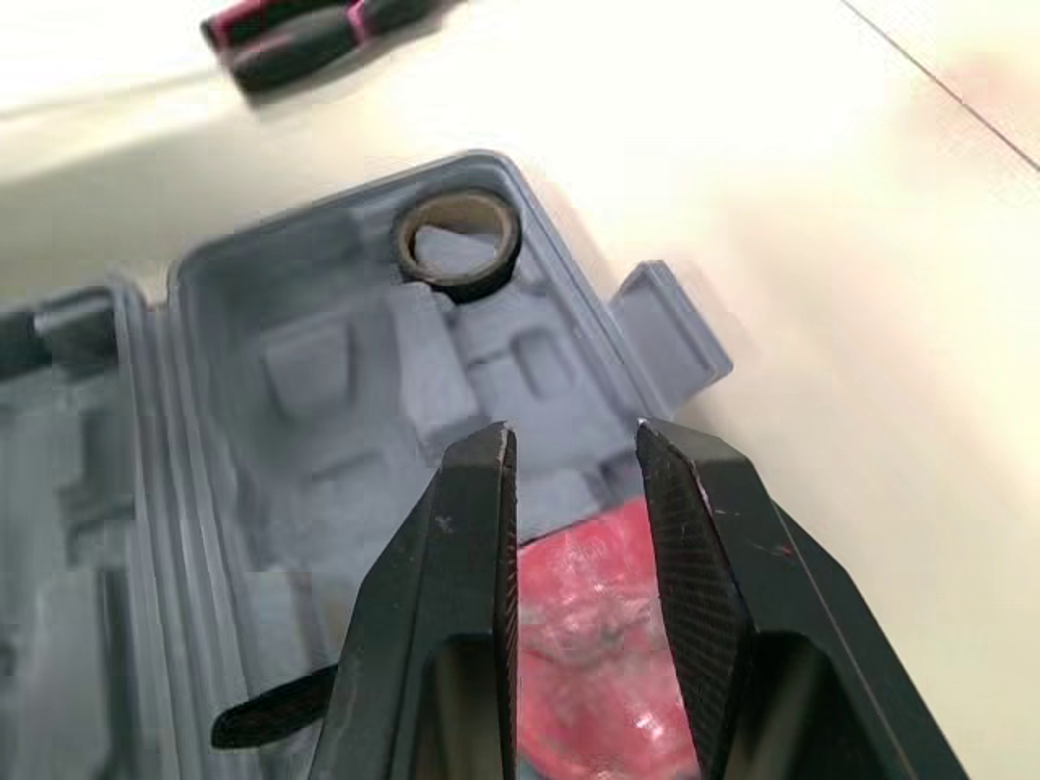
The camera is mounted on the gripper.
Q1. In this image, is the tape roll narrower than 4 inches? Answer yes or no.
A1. Yes.

